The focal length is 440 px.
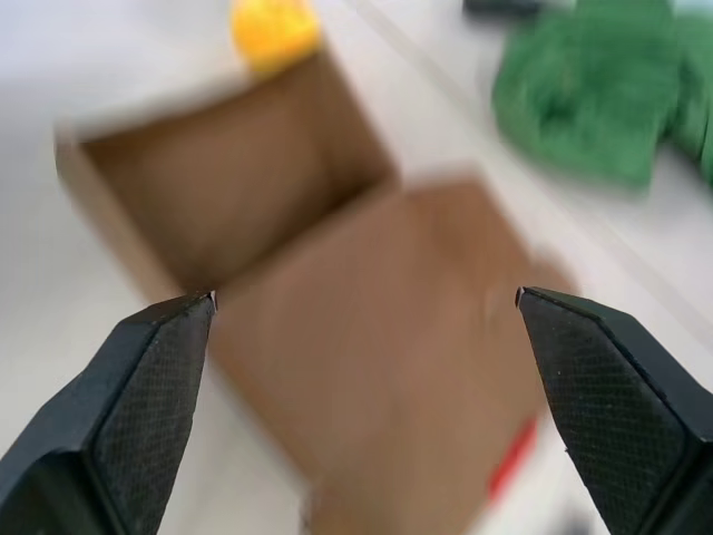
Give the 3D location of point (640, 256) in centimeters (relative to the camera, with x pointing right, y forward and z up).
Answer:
(20.8, 31.3, 0.7)

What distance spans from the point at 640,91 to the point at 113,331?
41.0 cm

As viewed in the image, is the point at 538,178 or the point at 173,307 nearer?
the point at 173,307

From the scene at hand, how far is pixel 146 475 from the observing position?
0.216 ft

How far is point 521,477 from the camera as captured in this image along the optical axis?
0.21 metres

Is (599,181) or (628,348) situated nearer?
(628,348)

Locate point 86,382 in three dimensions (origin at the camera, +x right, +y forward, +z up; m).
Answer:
(-0.038, 0.062, -0.017)

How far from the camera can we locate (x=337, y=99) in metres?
0.24

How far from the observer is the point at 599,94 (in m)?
0.35

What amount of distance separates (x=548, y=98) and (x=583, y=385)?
13.70 inches

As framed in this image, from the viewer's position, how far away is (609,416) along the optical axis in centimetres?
6.9

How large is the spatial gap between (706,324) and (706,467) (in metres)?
0.30

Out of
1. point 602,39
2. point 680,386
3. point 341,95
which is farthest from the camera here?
point 602,39

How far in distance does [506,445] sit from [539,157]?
0.762 feet

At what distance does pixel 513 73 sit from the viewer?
35.0 cm

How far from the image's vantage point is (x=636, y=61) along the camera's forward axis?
0.35m

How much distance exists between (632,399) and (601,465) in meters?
0.01

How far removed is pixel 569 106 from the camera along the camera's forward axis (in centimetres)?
36.4

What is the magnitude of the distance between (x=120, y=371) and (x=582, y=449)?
0.08 meters

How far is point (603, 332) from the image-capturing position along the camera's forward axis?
72 millimetres

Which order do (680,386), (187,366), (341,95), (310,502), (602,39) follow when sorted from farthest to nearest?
(602,39)
(341,95)
(310,502)
(187,366)
(680,386)

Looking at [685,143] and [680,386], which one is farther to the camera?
[685,143]

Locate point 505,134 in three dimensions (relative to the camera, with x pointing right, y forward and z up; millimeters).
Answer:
(129, 364, 111)
